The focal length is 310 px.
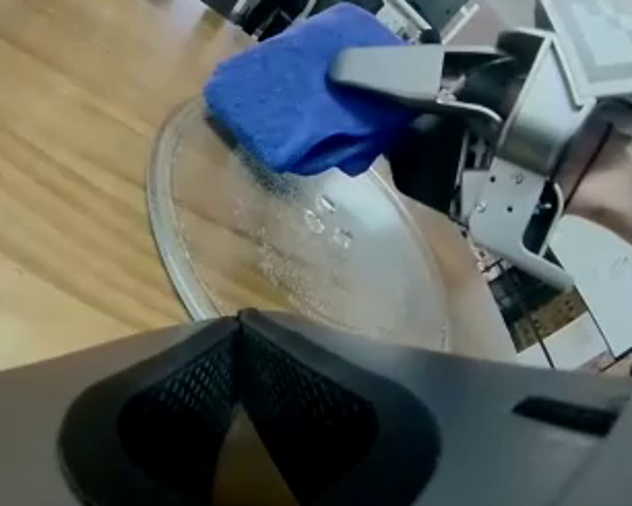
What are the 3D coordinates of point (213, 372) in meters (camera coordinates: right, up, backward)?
(-0.030, -0.038, -0.094)

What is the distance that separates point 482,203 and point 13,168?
215 mm

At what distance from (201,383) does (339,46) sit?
0.206 m

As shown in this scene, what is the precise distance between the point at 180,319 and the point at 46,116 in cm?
11.1

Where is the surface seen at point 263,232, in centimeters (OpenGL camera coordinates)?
(-2.8, 1.0, -16.5)

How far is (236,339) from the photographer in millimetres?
106

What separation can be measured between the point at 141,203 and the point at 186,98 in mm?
111

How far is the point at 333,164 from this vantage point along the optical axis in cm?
19.4

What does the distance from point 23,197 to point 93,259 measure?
3.6 cm

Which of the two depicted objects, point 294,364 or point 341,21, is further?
point 341,21

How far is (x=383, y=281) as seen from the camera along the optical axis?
22.6cm

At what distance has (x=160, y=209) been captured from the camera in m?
0.124

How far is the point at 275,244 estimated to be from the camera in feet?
0.547

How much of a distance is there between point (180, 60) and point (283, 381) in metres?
0.247

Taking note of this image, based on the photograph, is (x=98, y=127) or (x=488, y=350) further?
(x=488, y=350)

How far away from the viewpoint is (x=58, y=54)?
0.114 m

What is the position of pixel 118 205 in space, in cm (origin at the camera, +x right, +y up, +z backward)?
(-8.1, 1.7, -11.2)

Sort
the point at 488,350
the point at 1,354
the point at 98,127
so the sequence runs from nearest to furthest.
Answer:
1. the point at 1,354
2. the point at 98,127
3. the point at 488,350

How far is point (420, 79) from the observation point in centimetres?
15.5

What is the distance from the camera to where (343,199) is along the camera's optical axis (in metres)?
0.249

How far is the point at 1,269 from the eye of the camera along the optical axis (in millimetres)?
68

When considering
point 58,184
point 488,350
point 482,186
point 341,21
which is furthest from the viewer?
point 488,350

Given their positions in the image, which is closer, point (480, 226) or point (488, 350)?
point (480, 226)
